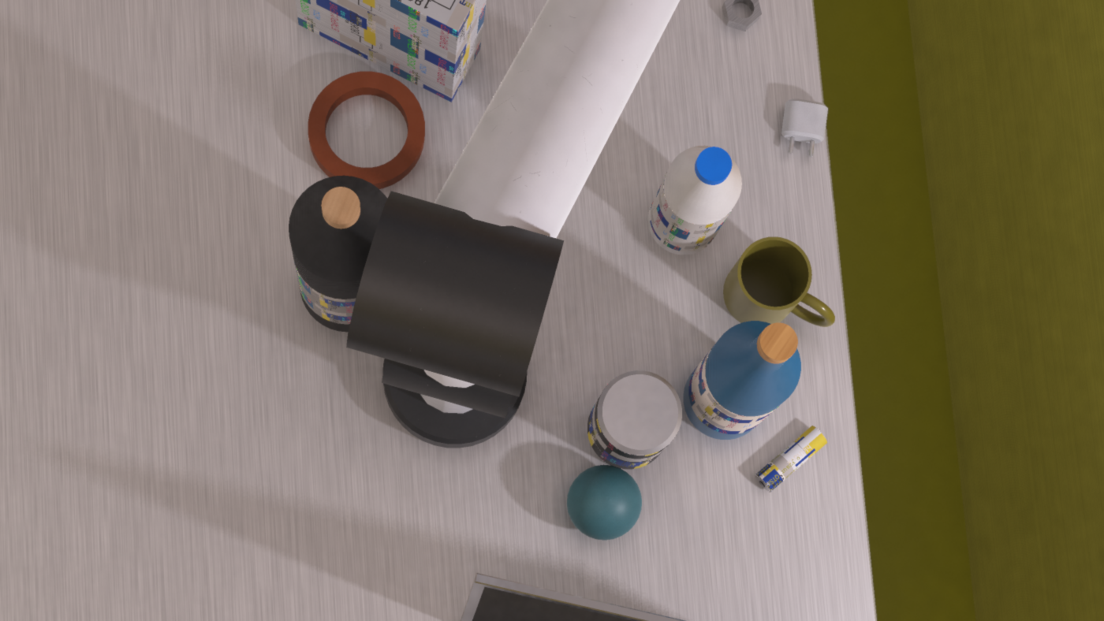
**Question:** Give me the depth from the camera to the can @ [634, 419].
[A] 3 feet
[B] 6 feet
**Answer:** B

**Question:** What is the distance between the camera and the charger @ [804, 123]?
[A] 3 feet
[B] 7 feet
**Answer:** B

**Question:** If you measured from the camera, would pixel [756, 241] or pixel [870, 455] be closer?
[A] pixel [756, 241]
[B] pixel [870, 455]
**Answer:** A

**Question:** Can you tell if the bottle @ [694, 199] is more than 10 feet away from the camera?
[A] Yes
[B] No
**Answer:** B

